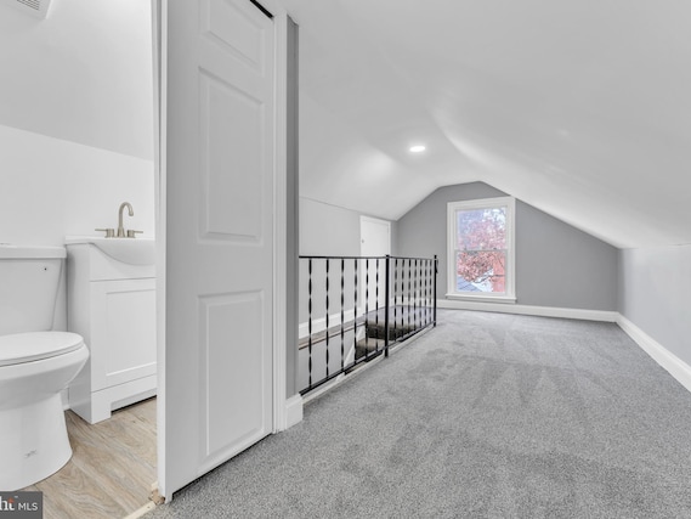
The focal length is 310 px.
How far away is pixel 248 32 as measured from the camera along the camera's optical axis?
4.59 ft

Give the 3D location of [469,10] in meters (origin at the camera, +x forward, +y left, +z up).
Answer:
(1.11, -0.44, 0.89)

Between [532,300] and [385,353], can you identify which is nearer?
[385,353]

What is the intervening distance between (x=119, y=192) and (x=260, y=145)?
4.22ft

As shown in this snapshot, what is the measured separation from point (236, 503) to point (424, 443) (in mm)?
820

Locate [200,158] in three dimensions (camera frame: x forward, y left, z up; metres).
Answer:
(1.20, 0.56, 0.39)

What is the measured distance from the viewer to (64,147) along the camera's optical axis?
1845 millimetres

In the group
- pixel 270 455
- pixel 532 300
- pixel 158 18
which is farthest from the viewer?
pixel 532 300

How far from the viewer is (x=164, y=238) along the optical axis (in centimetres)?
108

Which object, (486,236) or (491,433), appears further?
(486,236)

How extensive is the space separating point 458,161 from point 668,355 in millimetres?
2783

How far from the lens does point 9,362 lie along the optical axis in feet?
3.82

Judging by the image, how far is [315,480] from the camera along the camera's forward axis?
1.18 meters

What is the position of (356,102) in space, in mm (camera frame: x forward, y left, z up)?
(2458, -86, 1240)

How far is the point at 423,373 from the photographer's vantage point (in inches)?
90.6

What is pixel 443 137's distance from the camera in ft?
10.7

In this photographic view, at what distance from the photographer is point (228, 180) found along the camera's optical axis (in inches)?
51.4

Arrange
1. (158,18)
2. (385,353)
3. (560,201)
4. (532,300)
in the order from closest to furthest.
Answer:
(158,18)
(385,353)
(560,201)
(532,300)

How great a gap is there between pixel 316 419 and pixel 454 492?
75cm

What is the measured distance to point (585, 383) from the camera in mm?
2114

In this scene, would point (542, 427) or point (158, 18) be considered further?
point (542, 427)

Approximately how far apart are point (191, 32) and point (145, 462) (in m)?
1.76

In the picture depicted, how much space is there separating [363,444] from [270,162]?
4.54 ft
